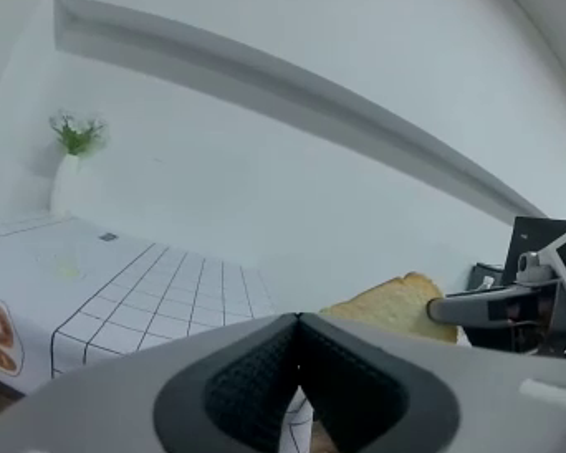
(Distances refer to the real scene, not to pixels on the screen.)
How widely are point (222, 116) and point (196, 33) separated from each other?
30.1cm

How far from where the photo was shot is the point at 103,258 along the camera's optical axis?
0.572 metres

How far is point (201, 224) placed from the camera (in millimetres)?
892

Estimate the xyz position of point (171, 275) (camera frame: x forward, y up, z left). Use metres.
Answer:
(0.643, -0.133, 0.297)

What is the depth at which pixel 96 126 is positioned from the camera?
2.372 feet

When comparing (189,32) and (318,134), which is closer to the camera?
(189,32)

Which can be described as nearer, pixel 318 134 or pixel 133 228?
pixel 133 228

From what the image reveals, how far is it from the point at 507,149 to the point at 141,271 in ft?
5.826

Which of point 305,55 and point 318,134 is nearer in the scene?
point 305,55

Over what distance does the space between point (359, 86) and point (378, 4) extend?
44.1 centimetres

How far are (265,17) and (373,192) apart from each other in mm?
806

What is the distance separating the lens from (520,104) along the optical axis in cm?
107.3

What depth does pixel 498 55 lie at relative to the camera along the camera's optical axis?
0.981 metres

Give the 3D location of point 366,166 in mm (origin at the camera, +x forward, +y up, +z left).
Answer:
(1000, 254, -355)

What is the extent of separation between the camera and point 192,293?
1.916ft

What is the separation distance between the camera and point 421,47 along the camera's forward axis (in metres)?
0.837

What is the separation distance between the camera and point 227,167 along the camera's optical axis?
878 mm

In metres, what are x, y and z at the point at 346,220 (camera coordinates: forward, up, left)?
(1.019, 0.022, -0.265)

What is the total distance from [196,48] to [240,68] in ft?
0.601

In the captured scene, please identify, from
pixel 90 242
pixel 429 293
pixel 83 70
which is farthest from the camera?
pixel 83 70

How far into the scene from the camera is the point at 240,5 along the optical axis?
0.648 metres

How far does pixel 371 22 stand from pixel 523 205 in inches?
61.03

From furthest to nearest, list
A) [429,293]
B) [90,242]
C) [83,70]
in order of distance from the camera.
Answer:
1. [83,70]
2. [90,242]
3. [429,293]
